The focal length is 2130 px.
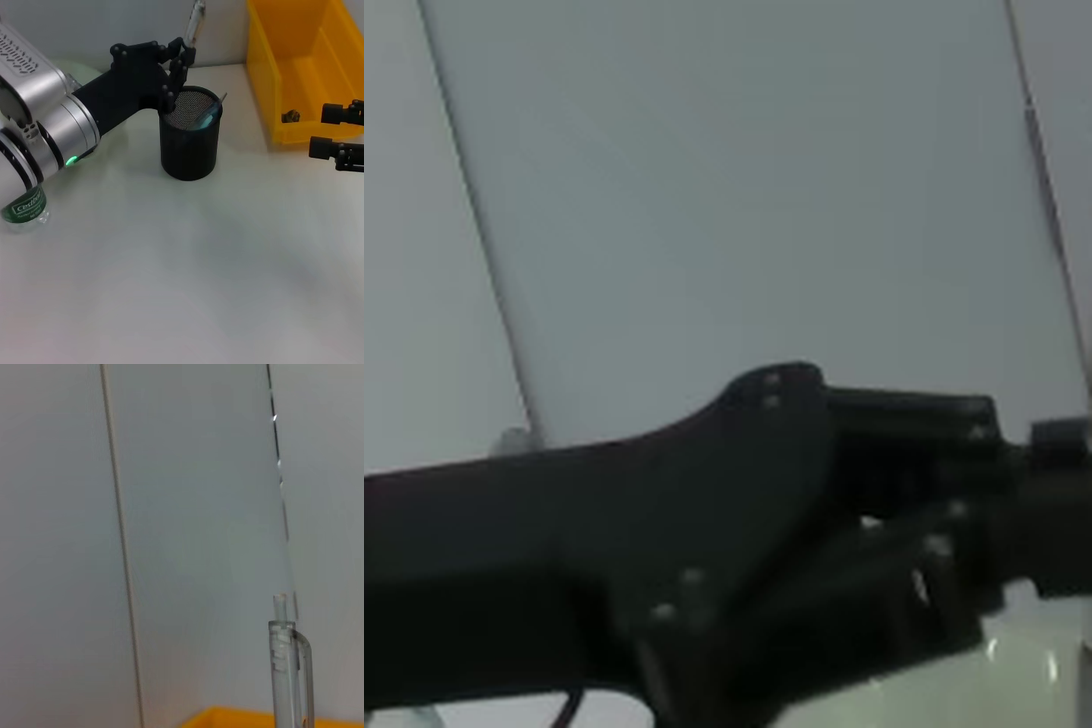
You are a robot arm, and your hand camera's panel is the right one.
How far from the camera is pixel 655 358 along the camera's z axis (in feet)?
2.981

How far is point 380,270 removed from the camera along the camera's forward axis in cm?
98.5

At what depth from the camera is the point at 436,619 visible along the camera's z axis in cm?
38.0

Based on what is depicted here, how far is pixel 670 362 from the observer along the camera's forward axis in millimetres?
901

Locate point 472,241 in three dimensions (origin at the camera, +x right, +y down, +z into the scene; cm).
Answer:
(-12.2, -5.8, 101.1)

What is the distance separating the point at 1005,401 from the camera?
28.06 inches

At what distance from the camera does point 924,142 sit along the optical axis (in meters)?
0.696

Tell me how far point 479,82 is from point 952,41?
0.346 metres

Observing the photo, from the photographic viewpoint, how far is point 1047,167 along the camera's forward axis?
0.650 meters

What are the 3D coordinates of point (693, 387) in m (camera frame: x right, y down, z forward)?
(-0.014, 0.010, 0.891)

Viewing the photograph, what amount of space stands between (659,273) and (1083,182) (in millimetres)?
275

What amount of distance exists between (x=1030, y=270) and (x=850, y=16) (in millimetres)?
105

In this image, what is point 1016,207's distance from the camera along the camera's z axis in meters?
0.670

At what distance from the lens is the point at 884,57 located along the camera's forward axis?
0.699 m

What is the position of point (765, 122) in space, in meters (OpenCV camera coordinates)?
(0.014, -0.087, 0.772)
